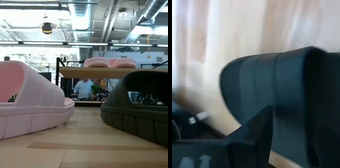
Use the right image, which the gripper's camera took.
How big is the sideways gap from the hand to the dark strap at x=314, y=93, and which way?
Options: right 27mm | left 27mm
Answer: right 27mm
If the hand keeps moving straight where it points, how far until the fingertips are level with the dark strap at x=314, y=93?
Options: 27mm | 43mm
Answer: 43mm
